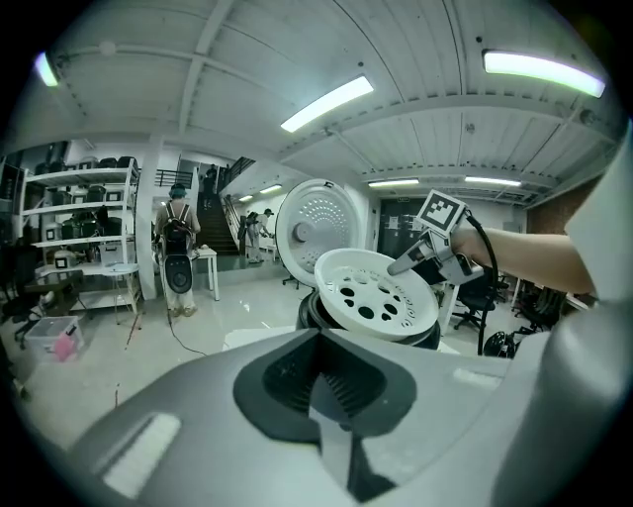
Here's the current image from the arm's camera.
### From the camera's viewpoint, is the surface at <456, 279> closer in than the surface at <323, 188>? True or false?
true

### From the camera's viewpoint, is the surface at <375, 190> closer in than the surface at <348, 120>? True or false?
false

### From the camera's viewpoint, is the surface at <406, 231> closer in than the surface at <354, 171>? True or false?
false

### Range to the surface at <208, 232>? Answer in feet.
12.4 ft

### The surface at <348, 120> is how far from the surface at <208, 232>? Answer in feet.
14.4 ft

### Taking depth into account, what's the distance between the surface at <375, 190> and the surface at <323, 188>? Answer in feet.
15.6 ft

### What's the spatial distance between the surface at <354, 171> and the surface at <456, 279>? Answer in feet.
13.1 ft

